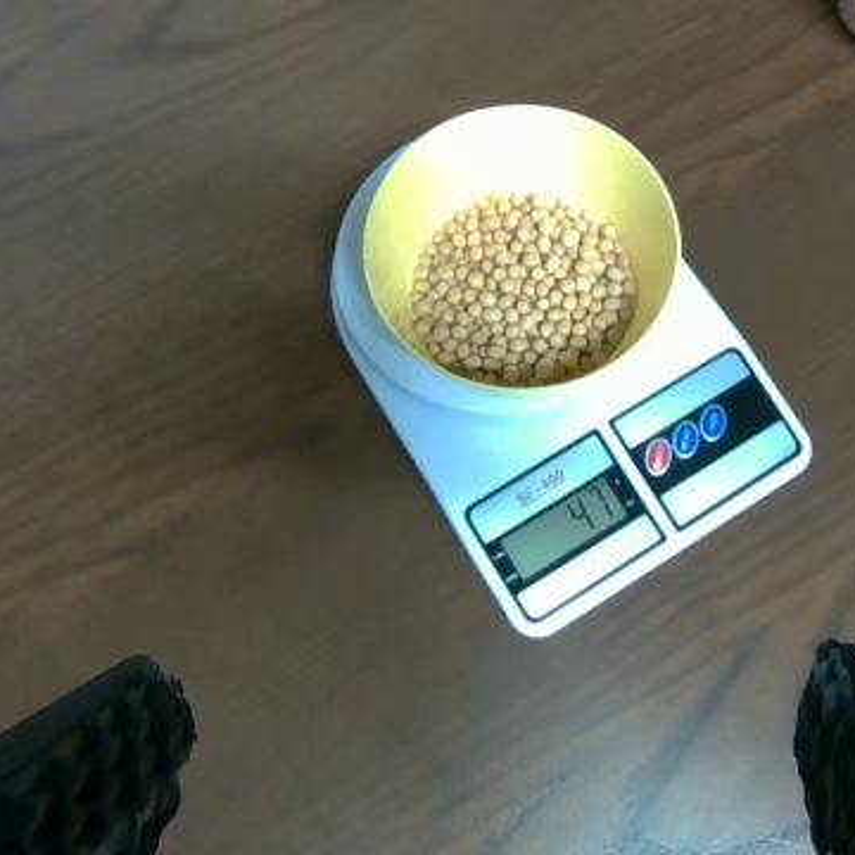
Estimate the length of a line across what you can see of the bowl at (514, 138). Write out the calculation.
Physical size ~ 11.9 cm
Edge pixels: (382, 179), (656, 316)
Size in the image = sqrt((656 - 382)**2 + (316 - 179)**2) = 306 px
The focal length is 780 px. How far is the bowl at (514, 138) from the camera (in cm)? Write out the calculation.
Depth = focal length * physical size / size in the image = 780 * 11.9 / 306 = 30.3 cm
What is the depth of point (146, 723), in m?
0.088
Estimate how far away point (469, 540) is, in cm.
32.0
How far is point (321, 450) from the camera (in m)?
0.353
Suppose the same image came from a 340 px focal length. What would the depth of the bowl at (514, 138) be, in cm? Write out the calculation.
Depth = focal length * physical size / size in the image = 340 * 11.9 / 306 = 13.2 cm
